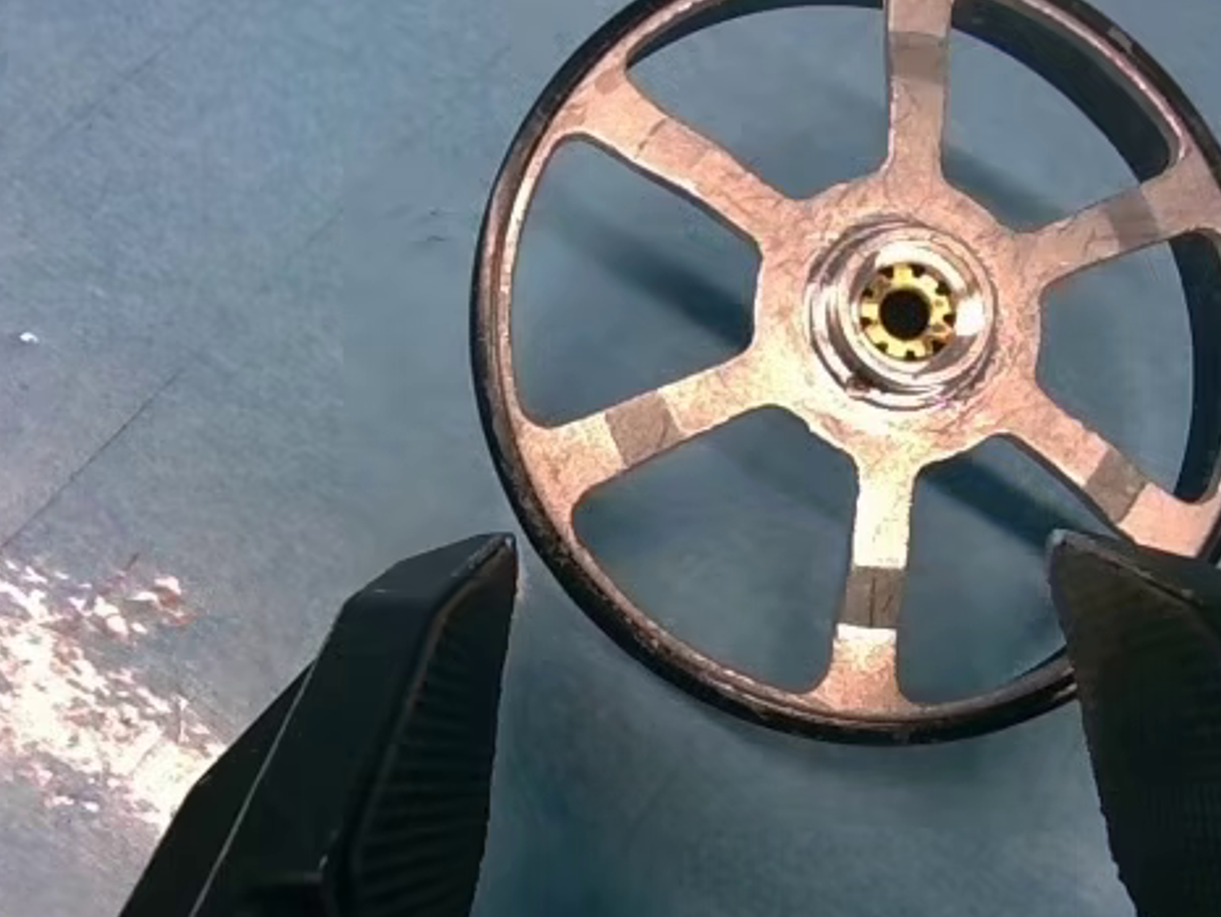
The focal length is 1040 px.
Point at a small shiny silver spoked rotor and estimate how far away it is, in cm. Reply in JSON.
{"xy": [897, 294], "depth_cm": 11.4}
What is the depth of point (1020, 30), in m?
0.116
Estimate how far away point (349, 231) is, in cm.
15.0
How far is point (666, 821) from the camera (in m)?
0.129
